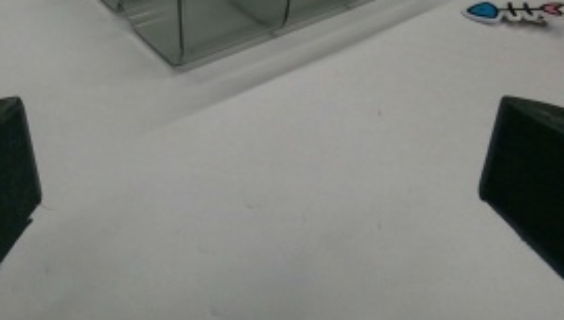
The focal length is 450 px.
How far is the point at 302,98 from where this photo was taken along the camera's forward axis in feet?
0.678

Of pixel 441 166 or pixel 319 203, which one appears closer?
pixel 319 203

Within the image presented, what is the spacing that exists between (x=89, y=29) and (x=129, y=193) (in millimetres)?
114

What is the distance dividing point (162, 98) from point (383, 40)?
126mm

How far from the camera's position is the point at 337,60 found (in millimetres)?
229

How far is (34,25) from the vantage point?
8.73 inches

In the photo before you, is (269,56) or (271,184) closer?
(271,184)

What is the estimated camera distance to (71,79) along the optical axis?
0.197 m

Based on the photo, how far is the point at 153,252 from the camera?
143mm

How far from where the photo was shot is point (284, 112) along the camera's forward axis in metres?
0.198

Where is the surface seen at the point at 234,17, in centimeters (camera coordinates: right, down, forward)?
(-2.2, -6.7, 20.5)

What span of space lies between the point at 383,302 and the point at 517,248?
0.056 metres

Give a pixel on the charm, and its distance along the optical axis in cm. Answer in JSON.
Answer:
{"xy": [515, 9], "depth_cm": 28.6}

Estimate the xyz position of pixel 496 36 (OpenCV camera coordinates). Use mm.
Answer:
(122, -71, 265)

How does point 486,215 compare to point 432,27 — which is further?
point 432,27

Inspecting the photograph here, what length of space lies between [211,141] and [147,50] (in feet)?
0.236

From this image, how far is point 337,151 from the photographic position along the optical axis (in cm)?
18.6

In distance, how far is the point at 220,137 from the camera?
18.3 centimetres
